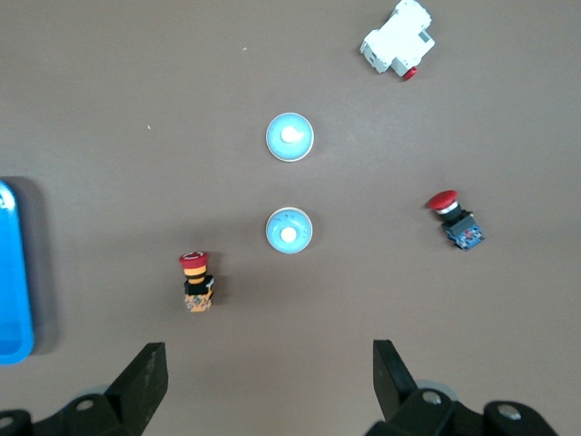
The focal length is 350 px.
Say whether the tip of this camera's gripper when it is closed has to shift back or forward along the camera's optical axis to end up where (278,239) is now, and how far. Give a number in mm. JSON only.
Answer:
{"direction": "forward", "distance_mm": 297}

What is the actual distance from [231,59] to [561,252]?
0.528 metres

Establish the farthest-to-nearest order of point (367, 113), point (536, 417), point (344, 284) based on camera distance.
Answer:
1. point (344, 284)
2. point (367, 113)
3. point (536, 417)

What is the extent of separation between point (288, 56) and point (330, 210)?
213 millimetres

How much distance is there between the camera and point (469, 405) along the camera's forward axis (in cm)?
52.4

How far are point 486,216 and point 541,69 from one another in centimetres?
20.4

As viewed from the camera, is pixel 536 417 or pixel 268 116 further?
pixel 268 116

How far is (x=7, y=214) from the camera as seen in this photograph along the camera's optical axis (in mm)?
490

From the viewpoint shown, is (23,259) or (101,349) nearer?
(23,259)

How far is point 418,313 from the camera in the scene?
19.92 inches

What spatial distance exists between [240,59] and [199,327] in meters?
0.381

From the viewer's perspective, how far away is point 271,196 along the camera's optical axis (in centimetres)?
48.9

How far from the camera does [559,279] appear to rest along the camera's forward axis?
0.495 meters

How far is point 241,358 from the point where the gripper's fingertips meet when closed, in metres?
0.391

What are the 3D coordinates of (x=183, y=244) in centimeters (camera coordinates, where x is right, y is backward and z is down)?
(-15.5, -50.0, 3.6)

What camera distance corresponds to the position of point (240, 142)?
1.575ft

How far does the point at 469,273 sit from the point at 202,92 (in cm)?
44.9

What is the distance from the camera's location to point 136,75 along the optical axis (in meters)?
0.471

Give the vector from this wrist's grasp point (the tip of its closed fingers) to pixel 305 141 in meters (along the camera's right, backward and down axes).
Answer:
(0.027, -0.283, -0.159)

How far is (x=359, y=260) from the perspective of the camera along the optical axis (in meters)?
0.498

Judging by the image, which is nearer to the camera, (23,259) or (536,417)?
(536,417)

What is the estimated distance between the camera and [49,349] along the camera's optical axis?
524 mm

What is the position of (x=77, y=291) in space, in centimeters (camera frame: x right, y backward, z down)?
(-31.5, -51.1, 10.5)

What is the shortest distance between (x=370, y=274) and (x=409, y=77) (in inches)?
10.61

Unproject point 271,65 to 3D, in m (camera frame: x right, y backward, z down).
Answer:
(-0.028, -0.466, -0.205)

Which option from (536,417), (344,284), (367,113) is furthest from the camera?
(344,284)

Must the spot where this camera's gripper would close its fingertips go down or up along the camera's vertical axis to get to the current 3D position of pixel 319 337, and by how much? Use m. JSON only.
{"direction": "down", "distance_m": 0.113}
